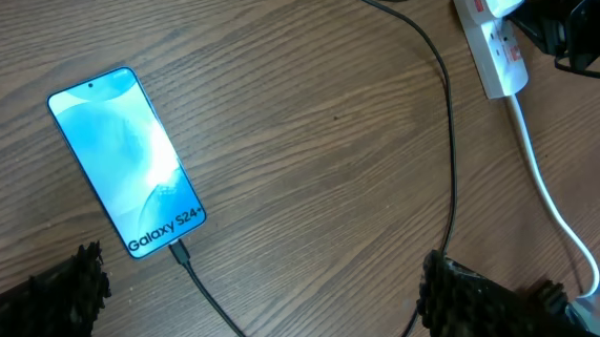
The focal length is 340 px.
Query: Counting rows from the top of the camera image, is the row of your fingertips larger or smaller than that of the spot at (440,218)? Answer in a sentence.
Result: The row number is larger for the fingertips.
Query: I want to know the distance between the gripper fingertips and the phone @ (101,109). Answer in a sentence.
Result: The distance separating the phone @ (101,109) from the fingertips is 24.7 cm.
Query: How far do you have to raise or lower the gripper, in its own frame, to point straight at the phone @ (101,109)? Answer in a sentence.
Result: The gripper's vertical error to the phone @ (101,109), expressed in its own frame, is 2.3 cm down.
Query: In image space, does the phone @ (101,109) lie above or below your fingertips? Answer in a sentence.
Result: In the picture, the phone @ (101,109) is above the fingertips.
